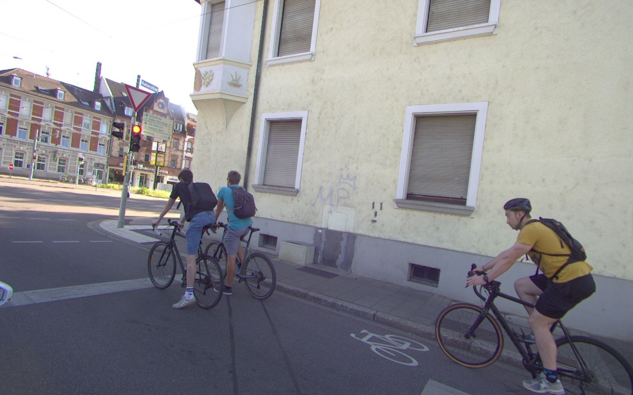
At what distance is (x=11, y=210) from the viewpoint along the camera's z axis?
1089 cm

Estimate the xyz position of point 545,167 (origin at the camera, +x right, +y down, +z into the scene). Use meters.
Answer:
(3.89, -0.64, 5.56)

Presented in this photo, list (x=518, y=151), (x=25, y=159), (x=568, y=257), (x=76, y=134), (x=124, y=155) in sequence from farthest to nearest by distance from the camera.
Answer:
1. (x=124, y=155)
2. (x=76, y=134)
3. (x=25, y=159)
4. (x=518, y=151)
5. (x=568, y=257)

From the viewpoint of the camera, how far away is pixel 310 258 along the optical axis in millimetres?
7523

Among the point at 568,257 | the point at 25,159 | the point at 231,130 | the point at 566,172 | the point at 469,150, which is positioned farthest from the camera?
the point at 25,159

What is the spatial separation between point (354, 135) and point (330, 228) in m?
2.13

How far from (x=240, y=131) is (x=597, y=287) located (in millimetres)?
8462

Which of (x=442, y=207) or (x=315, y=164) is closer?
(x=442, y=207)

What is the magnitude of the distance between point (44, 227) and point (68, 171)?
5198 centimetres

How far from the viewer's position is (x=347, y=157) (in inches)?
295

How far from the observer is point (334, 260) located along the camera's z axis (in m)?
7.42

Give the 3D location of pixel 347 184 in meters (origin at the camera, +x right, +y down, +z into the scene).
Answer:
(0.69, -0.49, 7.45)

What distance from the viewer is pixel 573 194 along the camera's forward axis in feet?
17.5

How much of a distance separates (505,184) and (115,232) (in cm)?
988

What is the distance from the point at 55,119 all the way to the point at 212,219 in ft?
192

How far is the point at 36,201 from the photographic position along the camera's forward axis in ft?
47.5

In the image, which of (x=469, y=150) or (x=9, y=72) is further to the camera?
(x=9, y=72)

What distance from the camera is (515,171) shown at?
5.78 m

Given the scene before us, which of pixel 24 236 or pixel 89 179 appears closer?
pixel 24 236

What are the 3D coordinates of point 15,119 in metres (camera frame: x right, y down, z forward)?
(-40.99, -11.37, 44.13)

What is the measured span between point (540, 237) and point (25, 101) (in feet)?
201

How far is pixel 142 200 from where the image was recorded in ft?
84.8

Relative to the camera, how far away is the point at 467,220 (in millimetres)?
6121
